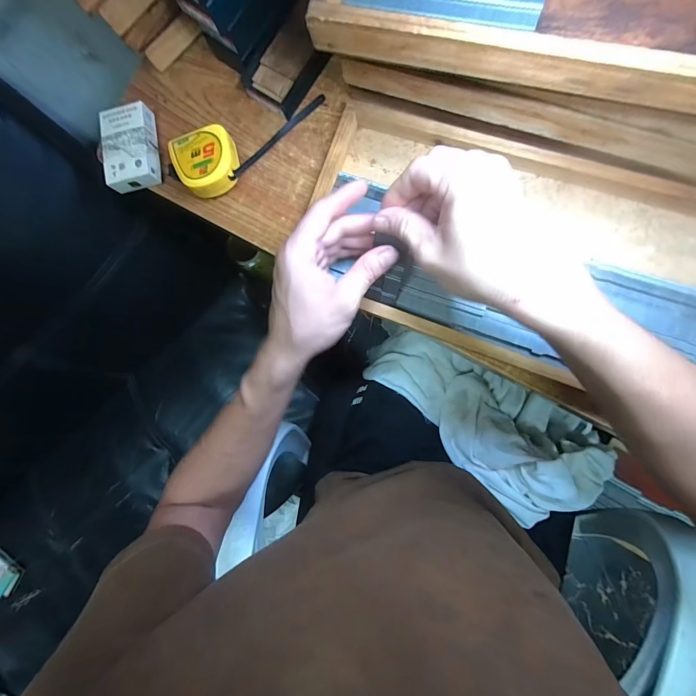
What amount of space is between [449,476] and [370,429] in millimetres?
142

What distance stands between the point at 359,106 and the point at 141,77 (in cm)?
29.3

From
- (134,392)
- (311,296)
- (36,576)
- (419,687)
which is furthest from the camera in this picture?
(36,576)

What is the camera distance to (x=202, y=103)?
40.6 cm

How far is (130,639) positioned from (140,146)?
1.503 ft

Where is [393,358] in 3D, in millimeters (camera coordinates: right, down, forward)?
(74, 16, 549)

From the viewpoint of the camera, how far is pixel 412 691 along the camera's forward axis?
179 millimetres

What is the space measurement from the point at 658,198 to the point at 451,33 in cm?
24.3

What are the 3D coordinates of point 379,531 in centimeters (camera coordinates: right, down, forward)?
(3.0, 17.1, 31.8)

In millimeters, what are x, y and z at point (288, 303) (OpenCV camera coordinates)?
(-47, -35, 268)

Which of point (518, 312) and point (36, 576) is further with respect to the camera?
point (36, 576)

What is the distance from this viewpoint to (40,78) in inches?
19.09

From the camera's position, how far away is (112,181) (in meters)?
0.39

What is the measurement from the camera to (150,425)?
2.599ft

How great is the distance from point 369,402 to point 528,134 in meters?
0.41

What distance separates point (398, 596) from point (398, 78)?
1.418ft

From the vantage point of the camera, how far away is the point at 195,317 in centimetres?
77.6

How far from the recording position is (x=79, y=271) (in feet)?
2.28

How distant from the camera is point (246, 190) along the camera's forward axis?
394mm

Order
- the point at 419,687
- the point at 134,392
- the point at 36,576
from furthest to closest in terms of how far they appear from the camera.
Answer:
the point at 36,576, the point at 134,392, the point at 419,687

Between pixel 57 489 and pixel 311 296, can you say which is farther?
pixel 57 489

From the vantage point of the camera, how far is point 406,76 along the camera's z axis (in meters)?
0.31
